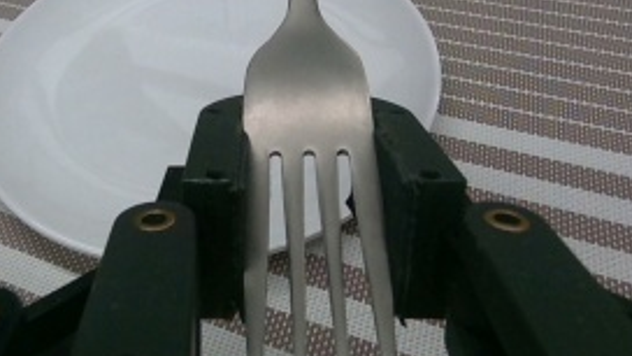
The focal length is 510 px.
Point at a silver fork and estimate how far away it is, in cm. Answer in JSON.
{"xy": [305, 89], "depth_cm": 10.2}
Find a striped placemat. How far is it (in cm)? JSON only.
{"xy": [593, 129], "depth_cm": 20.5}
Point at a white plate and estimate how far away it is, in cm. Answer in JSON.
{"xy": [131, 45], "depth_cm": 25.2}
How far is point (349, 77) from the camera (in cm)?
10.3
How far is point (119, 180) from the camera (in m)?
0.196
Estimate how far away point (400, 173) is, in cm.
7.7
